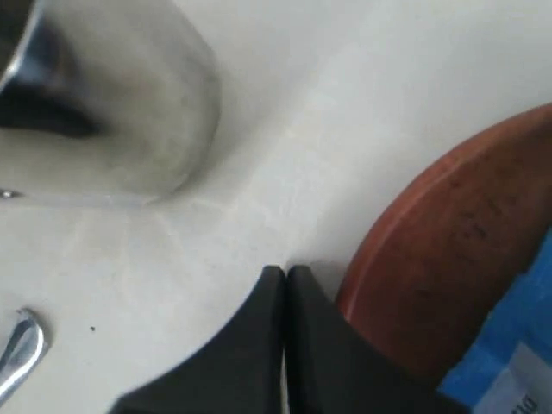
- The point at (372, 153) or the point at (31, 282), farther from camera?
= point at (31, 282)
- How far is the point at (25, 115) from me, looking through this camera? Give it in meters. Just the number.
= 0.069
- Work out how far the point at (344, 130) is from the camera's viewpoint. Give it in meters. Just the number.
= 0.130
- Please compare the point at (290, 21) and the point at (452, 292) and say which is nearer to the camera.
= point at (452, 292)
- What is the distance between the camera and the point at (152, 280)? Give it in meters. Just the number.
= 0.140
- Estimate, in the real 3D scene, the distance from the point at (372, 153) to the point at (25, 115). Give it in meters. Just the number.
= 0.090
